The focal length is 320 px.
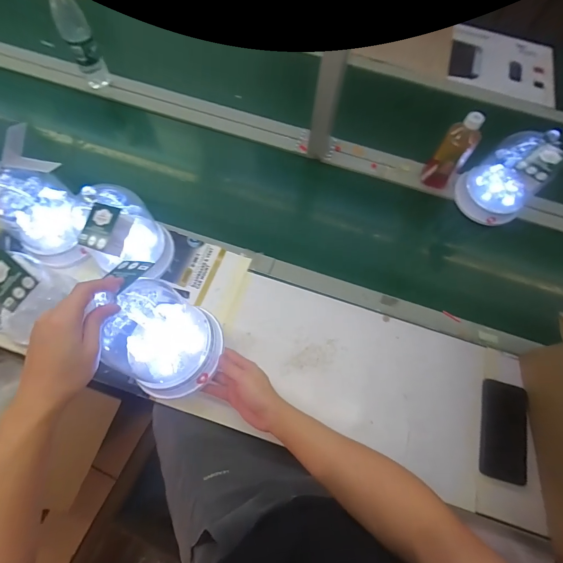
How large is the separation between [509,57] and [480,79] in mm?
149

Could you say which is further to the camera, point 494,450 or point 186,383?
point 494,450

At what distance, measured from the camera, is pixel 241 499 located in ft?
1.634

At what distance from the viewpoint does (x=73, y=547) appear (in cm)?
87.9

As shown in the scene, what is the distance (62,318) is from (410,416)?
582 mm

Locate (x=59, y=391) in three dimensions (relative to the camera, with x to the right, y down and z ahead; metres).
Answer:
(-0.215, 0.107, 0.314)

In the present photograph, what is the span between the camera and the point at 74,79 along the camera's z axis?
0.899 meters

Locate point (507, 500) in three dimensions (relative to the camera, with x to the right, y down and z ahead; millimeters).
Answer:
(383, 371, 546)

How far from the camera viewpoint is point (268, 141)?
2.895 feet

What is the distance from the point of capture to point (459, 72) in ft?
3.283

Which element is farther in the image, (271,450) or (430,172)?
(430,172)

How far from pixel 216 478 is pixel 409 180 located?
0.790 metres

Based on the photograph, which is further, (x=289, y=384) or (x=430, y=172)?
(x=430, y=172)

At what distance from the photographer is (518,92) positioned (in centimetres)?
100.7

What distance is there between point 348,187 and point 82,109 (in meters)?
0.870

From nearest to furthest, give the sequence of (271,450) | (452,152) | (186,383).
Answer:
(186,383) < (271,450) < (452,152)

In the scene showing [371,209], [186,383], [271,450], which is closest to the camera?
[186,383]

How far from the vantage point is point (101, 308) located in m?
0.355

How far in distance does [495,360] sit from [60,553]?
118.1 centimetres

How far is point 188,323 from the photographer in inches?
20.87

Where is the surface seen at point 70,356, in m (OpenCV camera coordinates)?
(-0.209, 0.074, 0.321)

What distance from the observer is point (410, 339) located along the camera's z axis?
25.60 inches

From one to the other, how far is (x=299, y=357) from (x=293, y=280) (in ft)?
0.546
